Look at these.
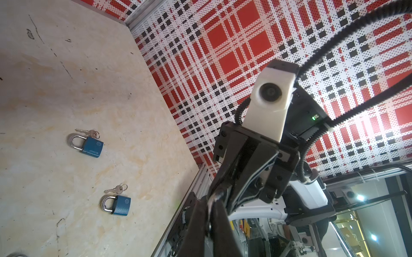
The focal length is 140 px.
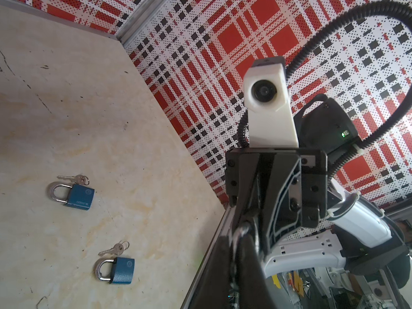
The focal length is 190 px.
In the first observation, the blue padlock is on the left.
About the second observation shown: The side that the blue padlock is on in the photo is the left.
